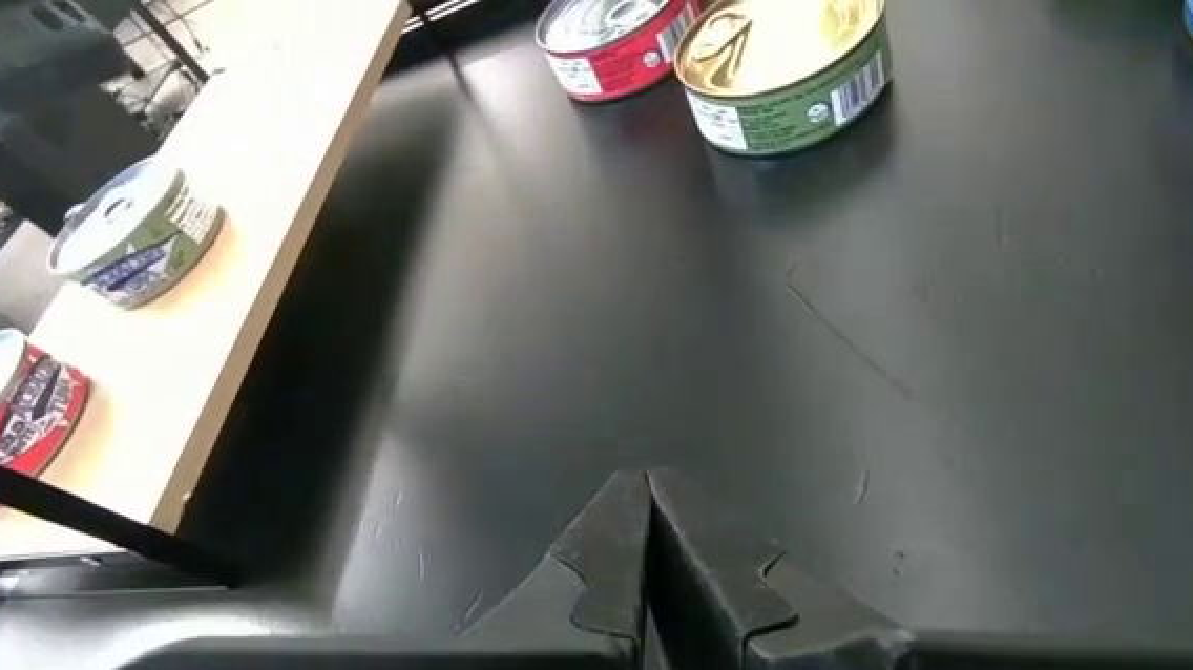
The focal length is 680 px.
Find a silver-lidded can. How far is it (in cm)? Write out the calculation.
Location: (137, 234)
Endpoints: (87, 286), (185, 182)
Size in the image = sqrt((185 - 87)**2 + (286 - 182)**2) = 143 px
Actual size ~ 7.2 cm
Distance from the camera = focal length * actual size / size in the image = 680 * 7.2 / 143 = 34.2 cm
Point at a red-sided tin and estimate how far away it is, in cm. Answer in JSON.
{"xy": [610, 40], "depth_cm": 32.7}
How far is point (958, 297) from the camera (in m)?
0.211
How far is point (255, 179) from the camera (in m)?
0.381
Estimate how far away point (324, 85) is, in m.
0.419
